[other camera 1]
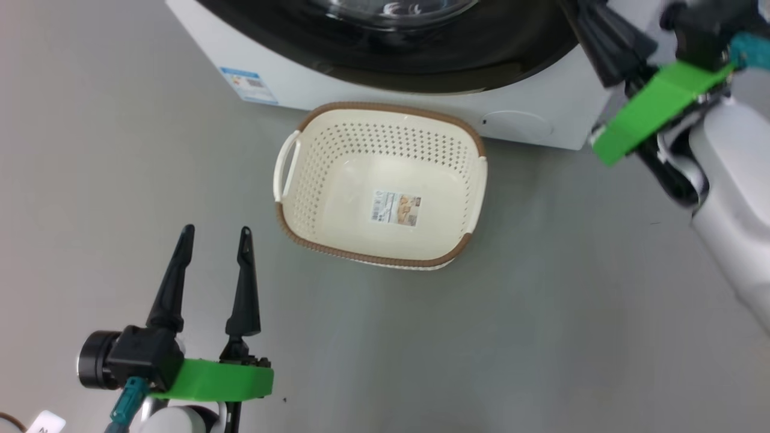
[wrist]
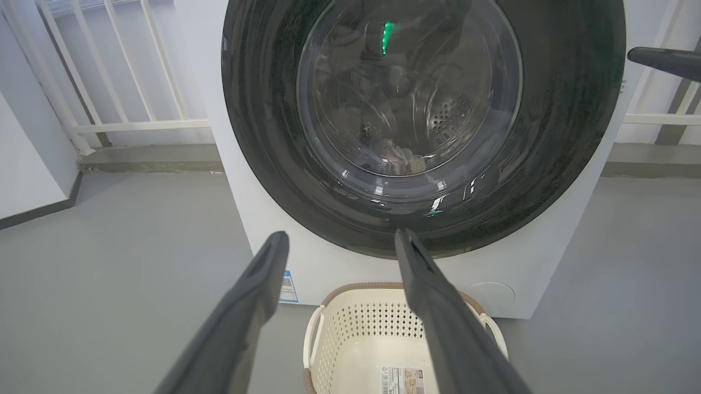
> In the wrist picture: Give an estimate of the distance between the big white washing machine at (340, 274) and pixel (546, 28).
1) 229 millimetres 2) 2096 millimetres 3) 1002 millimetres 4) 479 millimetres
4
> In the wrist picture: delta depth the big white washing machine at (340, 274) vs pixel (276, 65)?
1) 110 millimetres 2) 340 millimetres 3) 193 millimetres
3
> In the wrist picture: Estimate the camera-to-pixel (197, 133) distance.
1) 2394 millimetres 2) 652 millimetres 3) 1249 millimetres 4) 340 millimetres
3
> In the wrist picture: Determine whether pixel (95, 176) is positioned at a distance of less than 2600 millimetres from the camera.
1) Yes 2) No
1
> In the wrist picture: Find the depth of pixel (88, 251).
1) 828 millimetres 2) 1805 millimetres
1
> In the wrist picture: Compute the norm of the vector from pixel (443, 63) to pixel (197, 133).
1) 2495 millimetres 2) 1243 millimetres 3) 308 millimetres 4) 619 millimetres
2
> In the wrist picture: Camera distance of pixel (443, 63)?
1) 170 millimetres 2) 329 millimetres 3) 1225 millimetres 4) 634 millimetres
2
